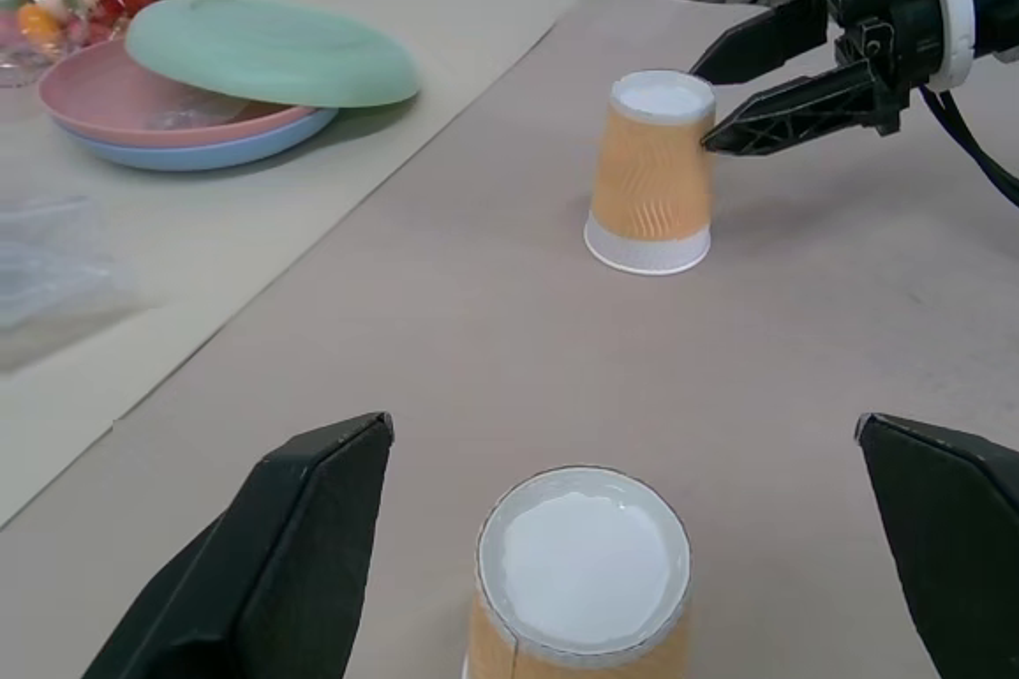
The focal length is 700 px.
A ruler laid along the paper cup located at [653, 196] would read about 10.3 cm.
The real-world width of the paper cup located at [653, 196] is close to 6.0 cm.
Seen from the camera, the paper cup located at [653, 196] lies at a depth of 35.7 cm.
